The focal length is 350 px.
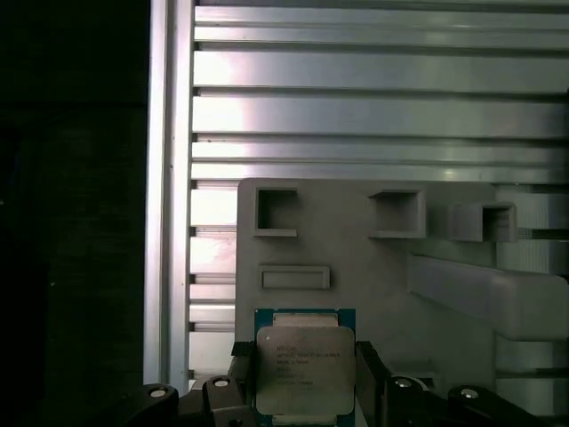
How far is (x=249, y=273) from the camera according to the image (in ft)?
0.951

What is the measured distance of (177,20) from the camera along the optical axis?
0.303 meters

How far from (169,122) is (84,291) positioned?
1.023m

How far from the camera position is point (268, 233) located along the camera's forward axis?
0.829ft

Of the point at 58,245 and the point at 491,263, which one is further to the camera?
the point at 58,245

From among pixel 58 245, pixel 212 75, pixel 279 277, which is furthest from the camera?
pixel 58 245

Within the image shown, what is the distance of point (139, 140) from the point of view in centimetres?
113.8

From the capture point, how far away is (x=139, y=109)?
1140mm

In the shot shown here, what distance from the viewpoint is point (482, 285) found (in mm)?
181

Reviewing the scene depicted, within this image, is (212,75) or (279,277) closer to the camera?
(279,277)

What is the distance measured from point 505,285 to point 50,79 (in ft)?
4.546

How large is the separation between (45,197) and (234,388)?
1271 millimetres

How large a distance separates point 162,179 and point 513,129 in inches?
12.06

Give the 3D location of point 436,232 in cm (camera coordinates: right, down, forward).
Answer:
(12.8, 1.3, 29.4)

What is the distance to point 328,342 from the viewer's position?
151 millimetres

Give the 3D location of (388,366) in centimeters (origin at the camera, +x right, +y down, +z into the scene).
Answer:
(8.7, 12.3, 29.0)

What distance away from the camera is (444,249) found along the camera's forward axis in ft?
0.965

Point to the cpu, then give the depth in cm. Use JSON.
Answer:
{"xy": [304, 378], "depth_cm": 15.0}
